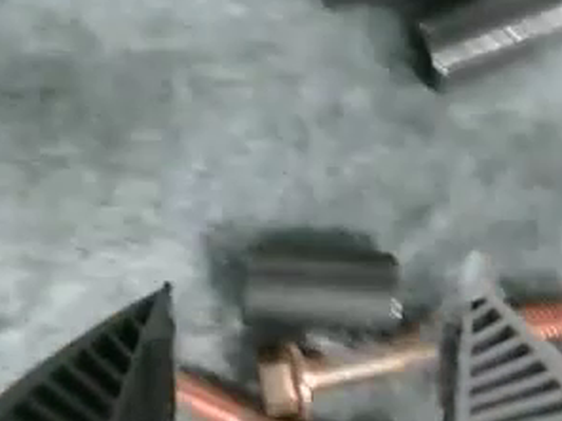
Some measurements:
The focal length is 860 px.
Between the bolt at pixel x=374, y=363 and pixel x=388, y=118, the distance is 6 cm.
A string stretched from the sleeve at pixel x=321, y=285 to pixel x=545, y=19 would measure 7 cm.
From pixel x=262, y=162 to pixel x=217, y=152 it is 1 cm.
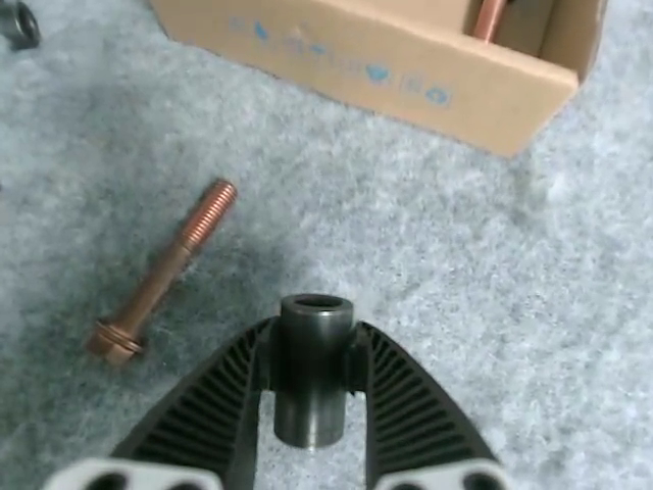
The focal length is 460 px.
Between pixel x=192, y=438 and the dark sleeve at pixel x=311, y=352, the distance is 4 cm.
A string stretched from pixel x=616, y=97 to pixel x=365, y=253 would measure 13 cm.
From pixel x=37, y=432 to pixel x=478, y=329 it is 16 cm.
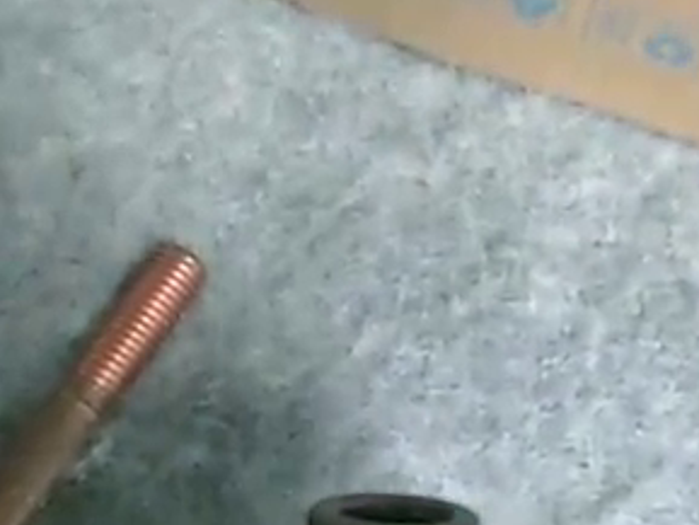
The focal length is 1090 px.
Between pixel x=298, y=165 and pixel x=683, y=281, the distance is 7 cm.
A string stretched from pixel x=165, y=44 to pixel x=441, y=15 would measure 5 cm.
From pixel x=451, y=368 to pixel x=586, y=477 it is 3 cm.
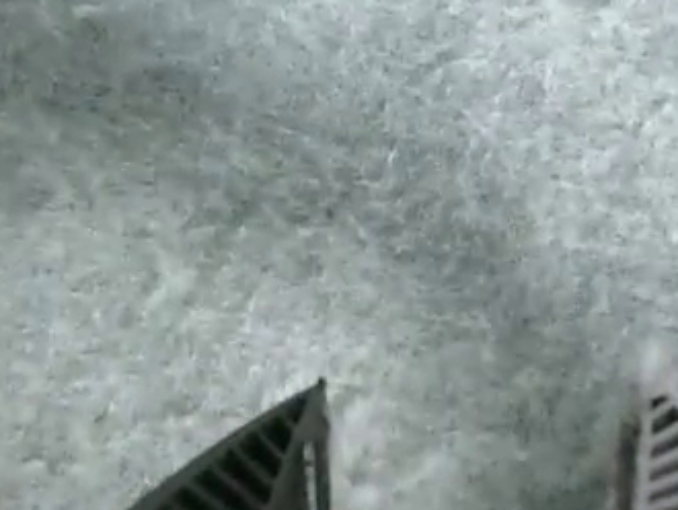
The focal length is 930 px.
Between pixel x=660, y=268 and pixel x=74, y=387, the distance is 13 cm.
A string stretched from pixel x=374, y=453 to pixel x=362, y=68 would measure 9 cm.
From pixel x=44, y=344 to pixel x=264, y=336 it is 5 cm.
